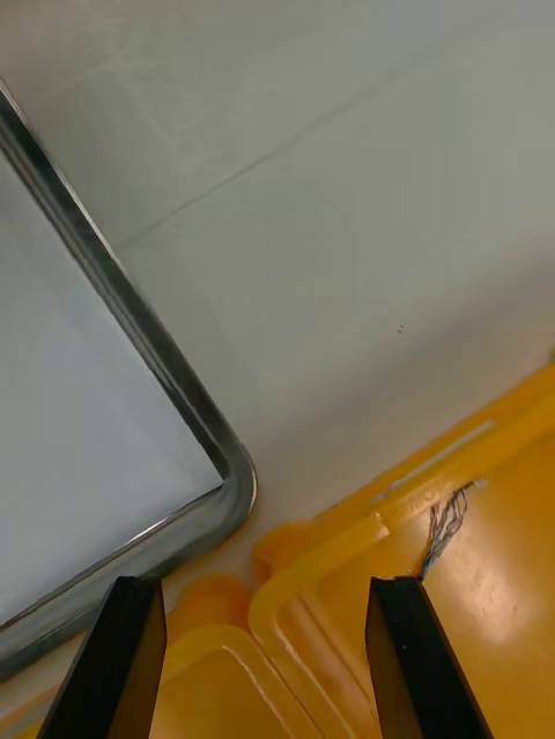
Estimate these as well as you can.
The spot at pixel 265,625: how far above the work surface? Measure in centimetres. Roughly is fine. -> 7 cm
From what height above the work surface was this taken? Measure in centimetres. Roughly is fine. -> 29 cm
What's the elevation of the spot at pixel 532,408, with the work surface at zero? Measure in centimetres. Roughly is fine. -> 6 cm
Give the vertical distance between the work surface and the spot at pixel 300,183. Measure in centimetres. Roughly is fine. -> 0 cm
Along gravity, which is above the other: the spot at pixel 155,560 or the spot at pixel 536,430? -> the spot at pixel 536,430
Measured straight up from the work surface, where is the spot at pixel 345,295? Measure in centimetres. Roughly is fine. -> 0 cm
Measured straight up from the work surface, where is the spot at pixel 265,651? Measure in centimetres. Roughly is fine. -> 7 cm
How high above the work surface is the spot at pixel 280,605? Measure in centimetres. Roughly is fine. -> 7 cm
